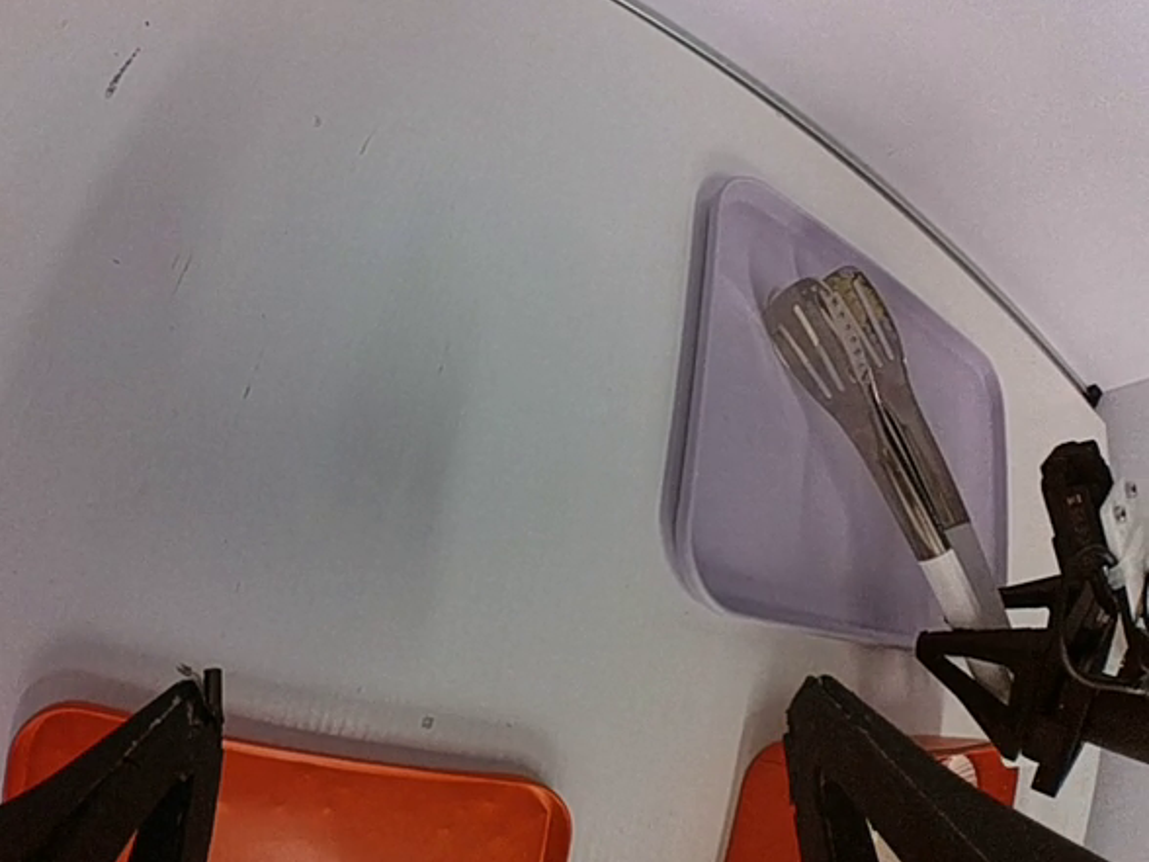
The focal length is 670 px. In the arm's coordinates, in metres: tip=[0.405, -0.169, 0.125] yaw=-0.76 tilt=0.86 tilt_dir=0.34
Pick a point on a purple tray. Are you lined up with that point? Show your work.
Purple tray: pixel (759, 517)
Spot straight below the gripper: (329, 655)
Offset right in the picture ≈ 0.184 m
Offset up in the picture ≈ 0.050 m
Picture right, in the arm's axes = (cos(yaw), sin(yaw)) = (cos(-0.76), sin(-0.76)) = (0.725, -0.689)
Picture up, in the arm's axes = (-sin(yaw), cos(yaw)) = (0.689, 0.725)
Move = offset right × picture right + offset up × picture up = 0.184 × (0.725, -0.689) + 0.050 × (0.689, 0.725) = (0.168, -0.091) m
New position = tip + move = (0.405, -0.169) + (0.168, -0.091) = (0.573, -0.260) m
Distance to move = √(0.168² + (-0.091)²) = 0.191 m
Lined up (within 0.02 m)? 0.191 ≥ 0.02, so no
